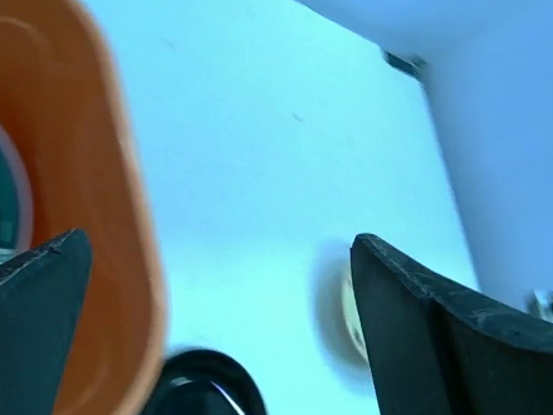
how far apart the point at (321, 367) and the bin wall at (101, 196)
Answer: Approximately 14.3 in.
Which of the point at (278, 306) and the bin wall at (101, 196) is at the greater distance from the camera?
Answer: The point at (278, 306).
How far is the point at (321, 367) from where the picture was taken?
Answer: Approximately 22.1 in.
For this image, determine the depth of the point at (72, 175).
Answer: Approximately 12.3 in.
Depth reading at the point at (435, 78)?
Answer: Approximately 40.9 in.
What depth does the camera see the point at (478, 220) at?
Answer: Approximately 37.1 in.
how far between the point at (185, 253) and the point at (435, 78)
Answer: Approximately 30.0 in.
